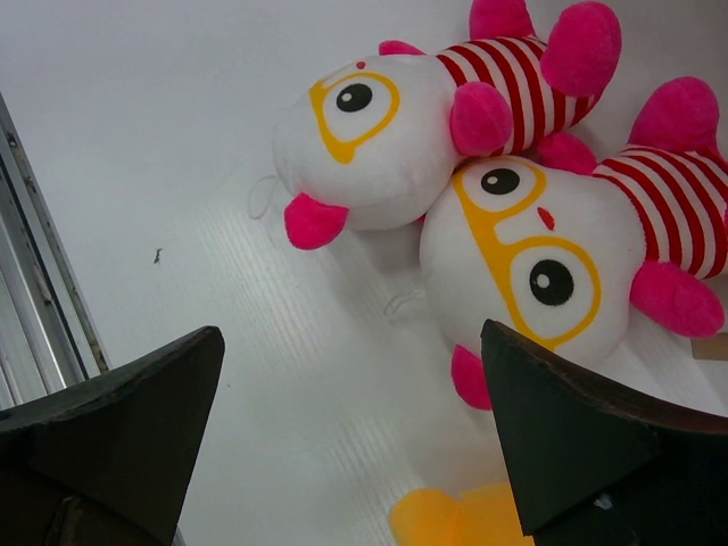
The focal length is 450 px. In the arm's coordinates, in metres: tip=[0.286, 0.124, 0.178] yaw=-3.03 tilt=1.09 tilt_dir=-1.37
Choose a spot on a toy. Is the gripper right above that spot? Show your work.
Toy: at (544, 250)
Spot straight below the gripper: (400, 352)
Gap right in the image ≈ 0.079 m
Gap up in the image ≈ 0.042 m
Image right, in the arm's axes = (cos(yaw), sin(yaw)) = (cos(-3.03), sin(-3.03)) = (-0.994, -0.111)
Image up, in the arm's axes = (-sin(yaw), cos(yaw)) = (0.111, -0.994)
Move = gap right * image right + gap up * image up = 0.079 * (-0.994, -0.111) + 0.042 * (0.111, -0.994) = (-0.074, -0.051) m
Goal = tip + move = (0.286, 0.124) + (-0.074, -0.051) = (0.212, 0.073) m
Distance to move = sqrt((-0.074)^2 + (-0.051)^2) = 0.090 m
Lined up (within 0.02 m)? 0.090 >= 0.02, so no
